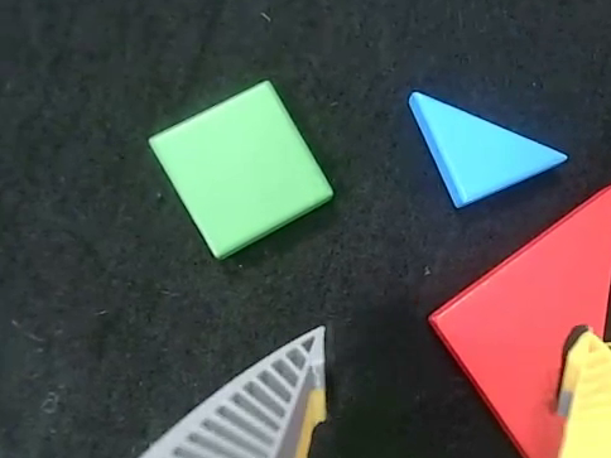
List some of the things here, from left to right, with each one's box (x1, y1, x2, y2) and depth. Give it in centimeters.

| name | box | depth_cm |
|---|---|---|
| green square block | [149, 81, 333, 259] | 14.9 |
| blue triangle block | [409, 92, 567, 208] | 15.8 |

